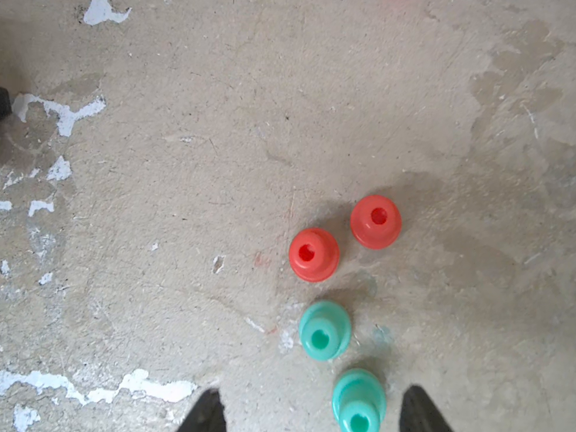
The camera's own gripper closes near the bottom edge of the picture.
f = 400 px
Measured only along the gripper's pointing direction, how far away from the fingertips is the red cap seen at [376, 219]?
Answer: About 98 millimeters
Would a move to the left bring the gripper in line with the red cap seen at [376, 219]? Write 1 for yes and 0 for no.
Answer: 0
